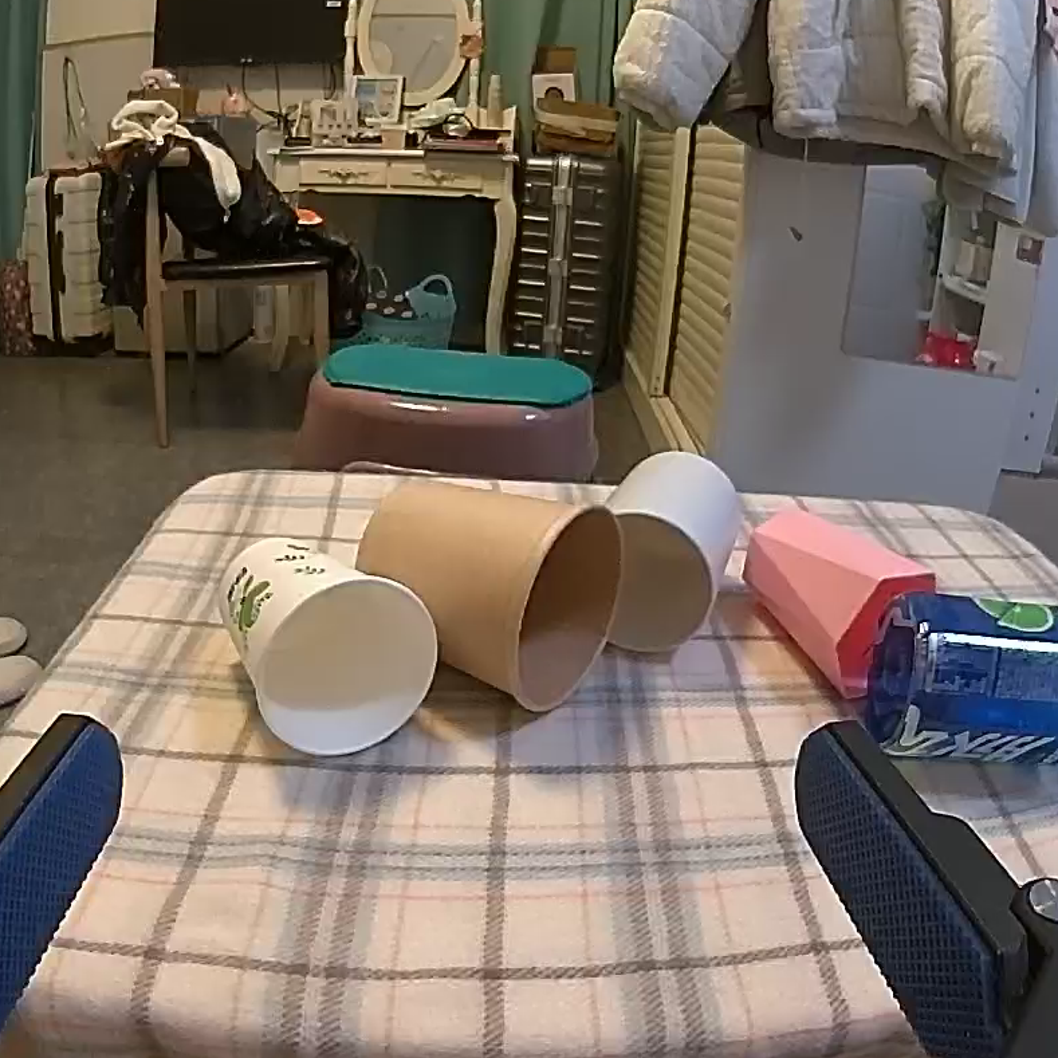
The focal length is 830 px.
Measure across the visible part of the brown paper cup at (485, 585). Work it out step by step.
Physical span ≈ 7.0 cm
Endpoints: (472, 674), (499, 494)
Span in pixels = √((499 − 472)² + (674 − 494)²) = 182 px
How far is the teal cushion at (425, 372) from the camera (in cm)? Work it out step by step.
Physical span ≈ 30.5 cm
Endpoints: (325, 363), (592, 387)
Span in pixels = √((592 − 325)² + (387 − 363)²) = 268 px
Depth = focal length × physical span ÷ span in pixels = 830 × 30.5 ÷ 268 = 94.5 cm
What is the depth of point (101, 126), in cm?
264.2
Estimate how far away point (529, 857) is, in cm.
25.4
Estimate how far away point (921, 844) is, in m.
0.075
